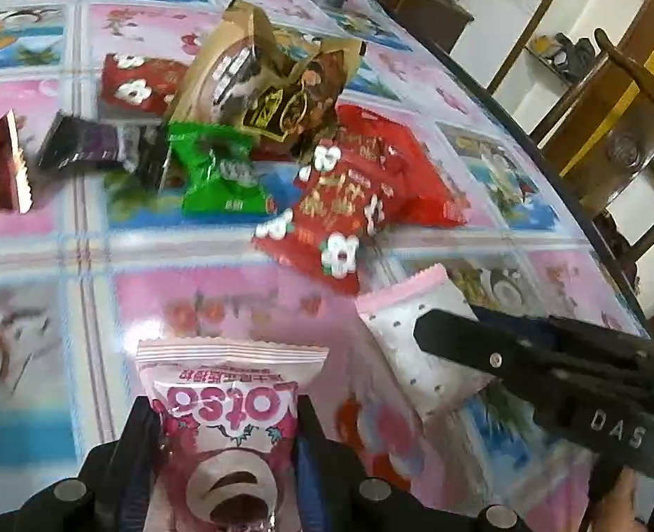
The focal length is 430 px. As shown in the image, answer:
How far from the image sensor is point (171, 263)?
168 millimetres

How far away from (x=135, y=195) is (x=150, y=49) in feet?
0.522

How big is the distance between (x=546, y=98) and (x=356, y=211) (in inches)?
58.94

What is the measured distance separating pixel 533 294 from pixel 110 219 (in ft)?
0.891

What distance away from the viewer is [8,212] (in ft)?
0.477

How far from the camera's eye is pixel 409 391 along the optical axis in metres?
0.176

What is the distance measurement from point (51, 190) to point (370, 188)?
14.9 centimetres

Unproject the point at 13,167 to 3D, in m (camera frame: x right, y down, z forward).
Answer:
(-0.129, -0.045, 0.144)

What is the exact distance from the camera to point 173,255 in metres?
0.171

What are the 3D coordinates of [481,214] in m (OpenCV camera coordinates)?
(0.120, -0.040, 0.317)

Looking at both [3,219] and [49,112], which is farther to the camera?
[49,112]

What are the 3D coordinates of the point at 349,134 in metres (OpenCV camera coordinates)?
(0.015, -0.075, 0.240)

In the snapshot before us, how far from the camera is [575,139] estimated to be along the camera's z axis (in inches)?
45.83

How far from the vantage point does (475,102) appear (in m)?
0.513

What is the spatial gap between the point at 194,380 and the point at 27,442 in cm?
6.4

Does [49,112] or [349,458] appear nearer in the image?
[349,458]

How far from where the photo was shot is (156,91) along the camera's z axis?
0.667ft

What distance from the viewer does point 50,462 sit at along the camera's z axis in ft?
0.334

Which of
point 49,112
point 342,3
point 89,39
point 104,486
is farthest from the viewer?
point 342,3

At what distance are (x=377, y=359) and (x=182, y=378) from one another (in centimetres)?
10.4

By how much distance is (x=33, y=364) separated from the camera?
11.7 centimetres

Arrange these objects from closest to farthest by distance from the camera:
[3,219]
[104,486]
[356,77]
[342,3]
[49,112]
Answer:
1. [104,486]
2. [3,219]
3. [49,112]
4. [356,77]
5. [342,3]

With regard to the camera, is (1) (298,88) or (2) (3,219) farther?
(1) (298,88)
